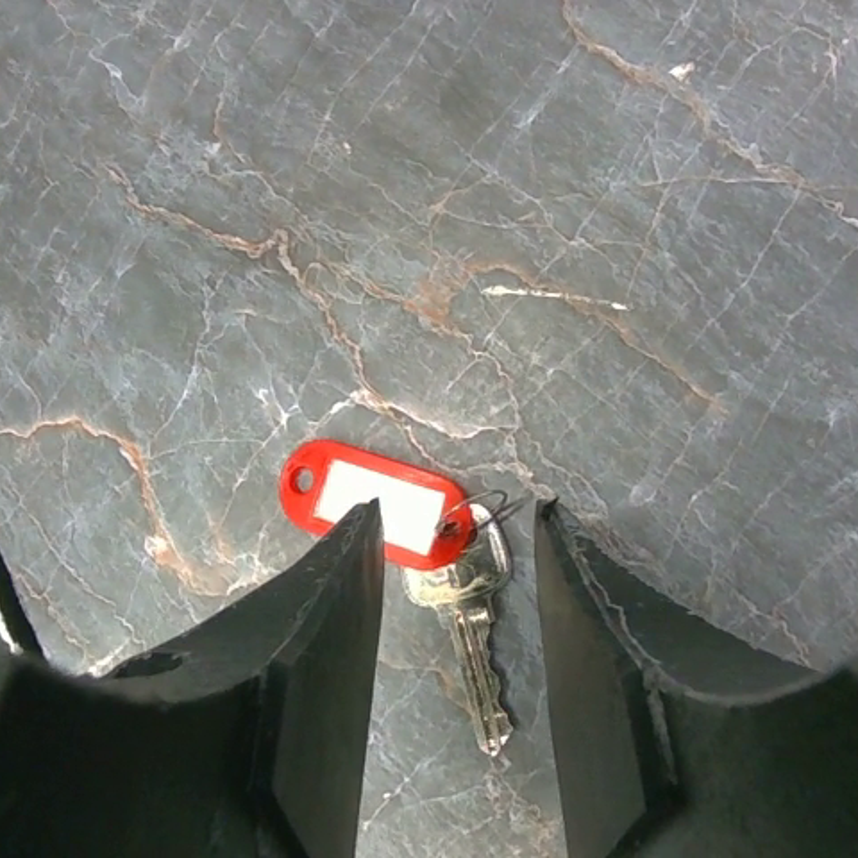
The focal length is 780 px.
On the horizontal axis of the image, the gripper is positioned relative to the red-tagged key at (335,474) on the right.
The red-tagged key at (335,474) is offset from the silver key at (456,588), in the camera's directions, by 2.9 centimeters left, 2.5 centimeters up and 1.0 centimeters forward.
